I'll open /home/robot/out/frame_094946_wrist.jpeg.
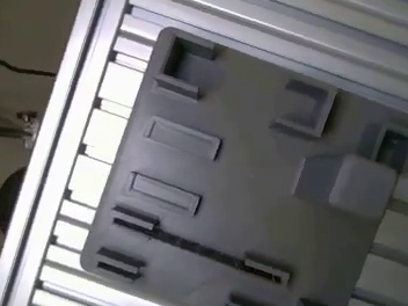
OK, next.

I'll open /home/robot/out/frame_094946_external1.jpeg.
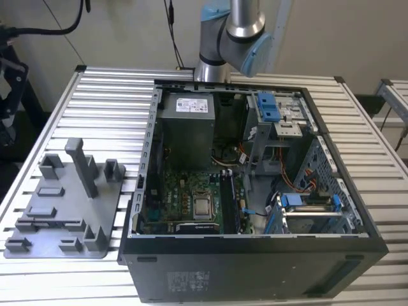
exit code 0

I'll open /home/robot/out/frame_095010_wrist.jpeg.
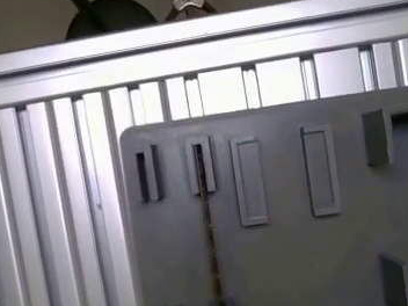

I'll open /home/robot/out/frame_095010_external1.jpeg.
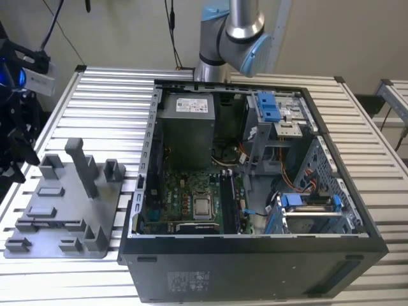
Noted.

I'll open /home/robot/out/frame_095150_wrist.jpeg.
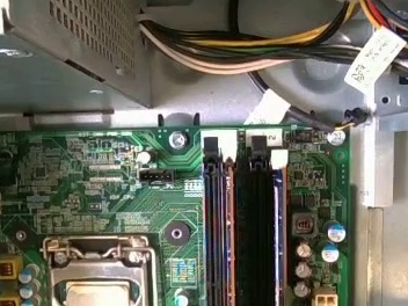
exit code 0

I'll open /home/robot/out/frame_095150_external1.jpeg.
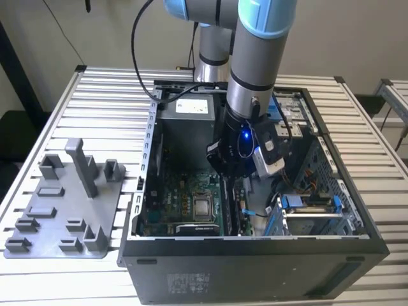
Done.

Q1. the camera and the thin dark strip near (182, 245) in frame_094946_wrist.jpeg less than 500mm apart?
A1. Yes.

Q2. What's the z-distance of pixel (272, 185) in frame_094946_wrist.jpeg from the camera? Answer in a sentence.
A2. From where the picture was taken, pixel (272, 185) in frame_094946_wrist.jpeg is about 365mm away.

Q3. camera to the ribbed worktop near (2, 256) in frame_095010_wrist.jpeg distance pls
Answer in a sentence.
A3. The ribbed worktop near (2, 256) in frame_095010_wrist.jpeg appears at a camera distance of 313mm.

